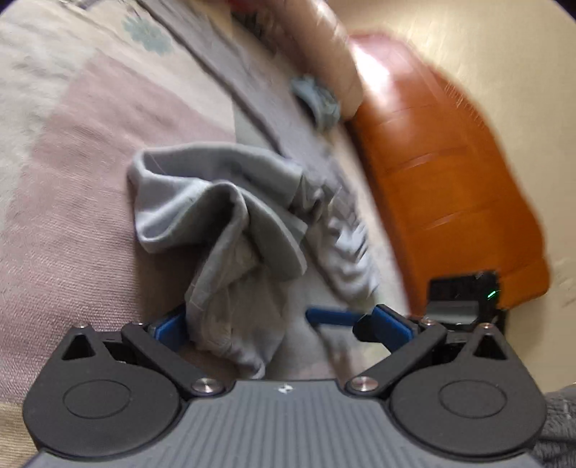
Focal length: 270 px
Distance of pixel 317,234 from the lens?
(A) 32.7 cm (B) 15.3 cm
Answer: A
i need the depth for pixel 481,353
(A) 3.6 cm (B) 7.2 cm (C) 0.9 cm (D) 1.8 cm
Answer: B
Say which is nearer to the lens: pixel 306,364 or pixel 214,263.
(A) pixel 306,364 (B) pixel 214,263
Answer: B
